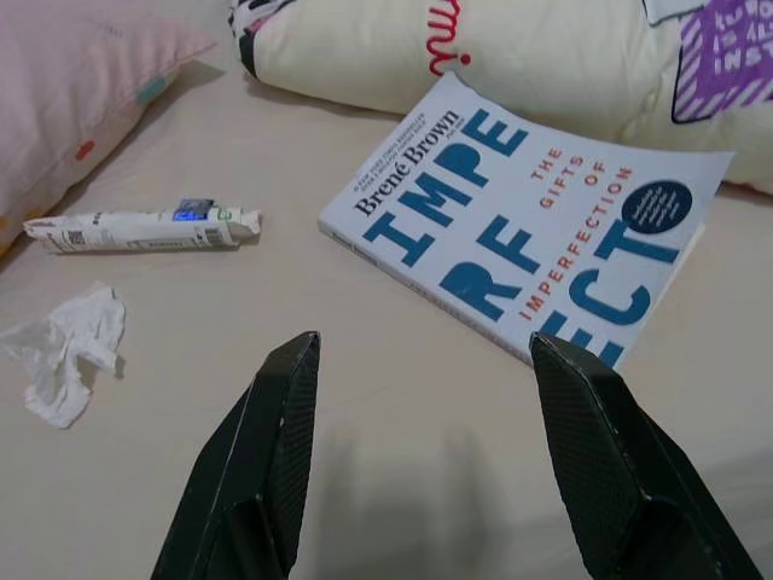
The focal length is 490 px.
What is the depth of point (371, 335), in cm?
27.7
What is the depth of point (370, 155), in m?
0.362
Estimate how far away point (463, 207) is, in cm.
31.0
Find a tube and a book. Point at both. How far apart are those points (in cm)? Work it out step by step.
Tube: at (141, 228), depth ≈ 31.3 cm
Book: at (518, 216), depth ≈ 30.0 cm
Offset across the image ≈ 23.7 cm
Depth offset = 31.3 − 30.0 = 1.3 cm
Total distance = √(offset across the image² + depth offset²) = √(23.7² + 1.3²) = 23.7 cm
